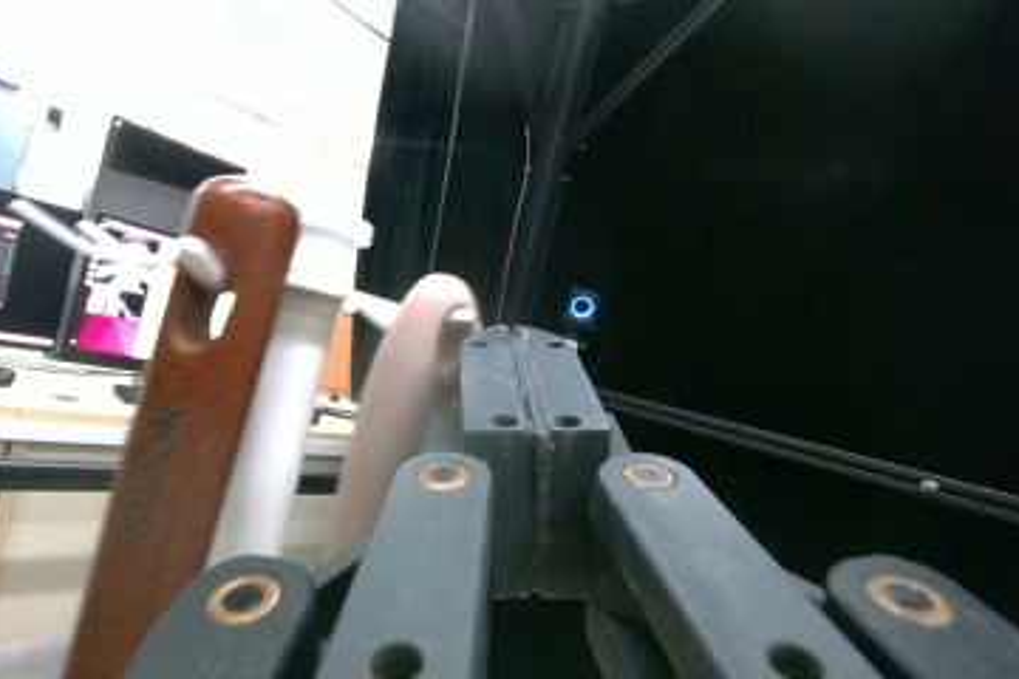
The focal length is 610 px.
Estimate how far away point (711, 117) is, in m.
1.230
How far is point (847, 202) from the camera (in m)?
1.052
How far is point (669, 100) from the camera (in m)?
1.294
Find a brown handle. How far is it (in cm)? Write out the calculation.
Position in the image: (199, 380)
Endpoints: (133, 421), (235, 449)
Apparent size = sqrt((235 - 133)^2 + (449 - 421)^2) = 106 px
True size ≈ 1.7 cm
Distance = focal length * true size / apparent size = 610 * 1.7 / 106 = 9.8 cm
